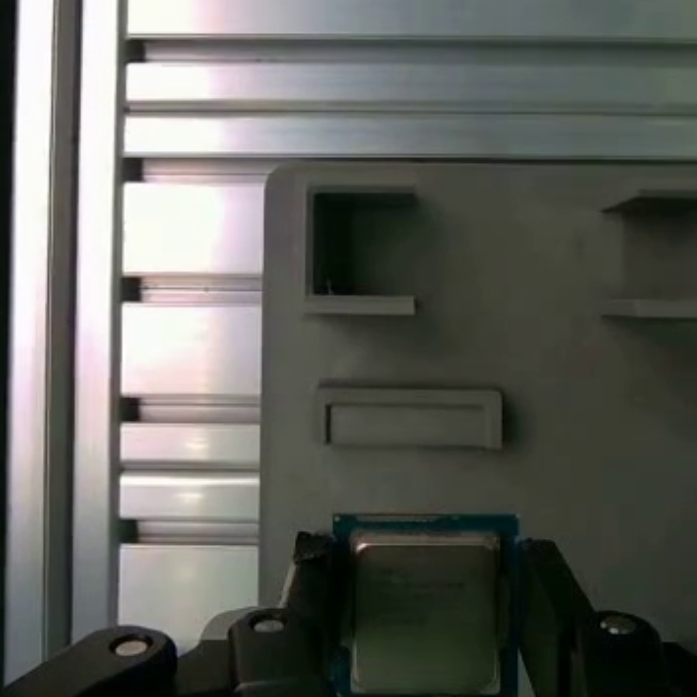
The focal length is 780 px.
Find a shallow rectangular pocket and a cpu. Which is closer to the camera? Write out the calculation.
Shallow rectangular pocket: pixel (410, 414), depth ≈ 24.1 cm
Cpu: pixel (428, 607), depth ≈ 15.0 cm
Comparison: 15.0 < 24.1
Closer: cpu
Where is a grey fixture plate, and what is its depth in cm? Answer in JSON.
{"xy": [581, 369], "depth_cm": 25.0}
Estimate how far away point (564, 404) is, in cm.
24.9
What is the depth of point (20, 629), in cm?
25.6
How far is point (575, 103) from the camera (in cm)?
26.1
